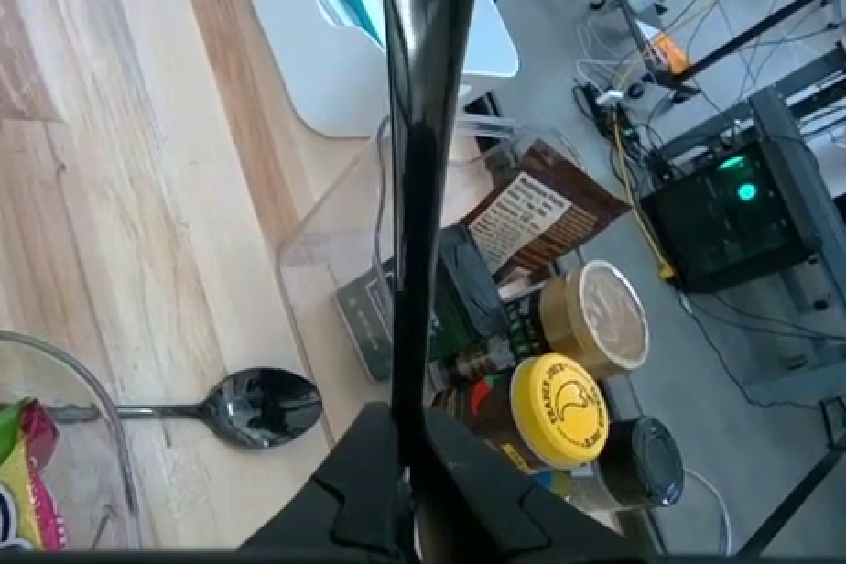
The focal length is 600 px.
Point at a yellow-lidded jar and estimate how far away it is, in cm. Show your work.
Position in the image: (531, 409)
Edges: (508, 371), (546, 467)
Size in the image = √((546 − 508)² + (467 − 371)²) = 103 px
True size ≈ 4.3 cm
Distance from the camera = focal length × true size ÷ size in the image = 600 × 4.3 ÷ 103 = 25.0 cm
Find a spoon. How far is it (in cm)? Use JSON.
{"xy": [260, 409], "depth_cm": 27.7}
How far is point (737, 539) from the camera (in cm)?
219.1
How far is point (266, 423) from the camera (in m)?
0.28
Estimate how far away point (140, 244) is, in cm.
28.7
